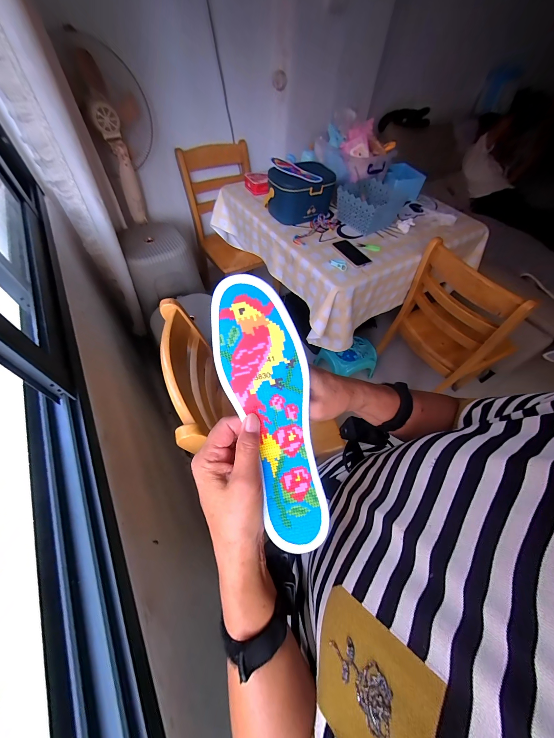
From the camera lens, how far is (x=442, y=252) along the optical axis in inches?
41.73

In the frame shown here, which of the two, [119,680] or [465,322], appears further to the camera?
[465,322]

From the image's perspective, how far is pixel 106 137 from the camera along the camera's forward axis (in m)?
1.021

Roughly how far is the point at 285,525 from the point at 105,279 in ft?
4.162

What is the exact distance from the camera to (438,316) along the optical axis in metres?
1.180

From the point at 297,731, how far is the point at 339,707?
8.8 centimetres

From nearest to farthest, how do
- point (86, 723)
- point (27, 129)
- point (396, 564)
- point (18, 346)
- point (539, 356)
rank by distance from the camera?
point (396, 564) → point (86, 723) → point (18, 346) → point (27, 129) → point (539, 356)

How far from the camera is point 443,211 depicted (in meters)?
1.348

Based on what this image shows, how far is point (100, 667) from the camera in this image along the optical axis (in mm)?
292

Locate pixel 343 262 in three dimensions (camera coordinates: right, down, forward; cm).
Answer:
(25.6, -41.2, 99.6)

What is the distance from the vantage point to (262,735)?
0.649 feet

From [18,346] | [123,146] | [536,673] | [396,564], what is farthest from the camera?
[123,146]

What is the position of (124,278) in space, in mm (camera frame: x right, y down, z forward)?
(-638, -380, 1077)

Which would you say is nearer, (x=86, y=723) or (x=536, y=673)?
(x=536, y=673)

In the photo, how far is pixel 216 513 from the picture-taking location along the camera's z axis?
0.208 metres

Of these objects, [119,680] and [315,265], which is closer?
[119,680]

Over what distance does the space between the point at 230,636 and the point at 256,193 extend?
1.561 m

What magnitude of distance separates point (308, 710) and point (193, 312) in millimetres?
1057

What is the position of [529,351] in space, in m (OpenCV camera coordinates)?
(1.449, -0.102, 1.475)

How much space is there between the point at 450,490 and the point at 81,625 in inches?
17.27

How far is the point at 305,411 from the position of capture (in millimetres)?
244

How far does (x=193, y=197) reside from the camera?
1.521m

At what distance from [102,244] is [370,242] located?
3.524 ft
